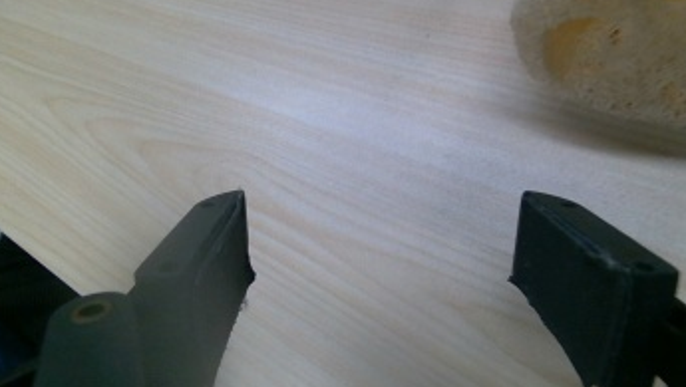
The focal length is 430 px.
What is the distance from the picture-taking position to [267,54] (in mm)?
187

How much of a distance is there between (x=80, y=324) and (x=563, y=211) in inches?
3.43

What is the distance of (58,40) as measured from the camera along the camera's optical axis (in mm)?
248

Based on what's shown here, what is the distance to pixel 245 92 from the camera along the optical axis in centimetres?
18.7

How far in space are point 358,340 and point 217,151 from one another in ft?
0.320

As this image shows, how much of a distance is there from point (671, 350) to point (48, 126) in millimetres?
275

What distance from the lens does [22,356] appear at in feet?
0.889

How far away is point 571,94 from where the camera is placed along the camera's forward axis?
0.124 metres

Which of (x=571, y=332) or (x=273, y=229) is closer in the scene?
(x=571, y=332)

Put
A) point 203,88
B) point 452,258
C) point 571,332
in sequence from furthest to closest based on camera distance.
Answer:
point 203,88 → point 452,258 → point 571,332

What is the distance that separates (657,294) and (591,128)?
0.266ft

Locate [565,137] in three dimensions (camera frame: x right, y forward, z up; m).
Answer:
(0.070, 0.134, 0.017)

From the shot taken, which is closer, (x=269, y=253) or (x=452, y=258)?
(x=452, y=258)

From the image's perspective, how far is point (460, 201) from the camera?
0.465 feet

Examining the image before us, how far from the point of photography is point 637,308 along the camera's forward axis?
2.63 inches

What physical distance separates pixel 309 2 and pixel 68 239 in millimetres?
157

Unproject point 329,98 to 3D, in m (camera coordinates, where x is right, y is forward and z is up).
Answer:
(-0.005, 0.170, 0.038)

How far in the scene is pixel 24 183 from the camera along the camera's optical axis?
0.747 ft

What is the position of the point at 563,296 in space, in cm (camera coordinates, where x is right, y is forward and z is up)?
(4.3, 8.3, -2.0)

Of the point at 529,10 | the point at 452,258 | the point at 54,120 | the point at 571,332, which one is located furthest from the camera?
the point at 54,120

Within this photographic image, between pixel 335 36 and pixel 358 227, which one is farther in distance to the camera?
pixel 335 36

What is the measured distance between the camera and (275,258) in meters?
0.162

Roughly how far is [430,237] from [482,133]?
3.9cm
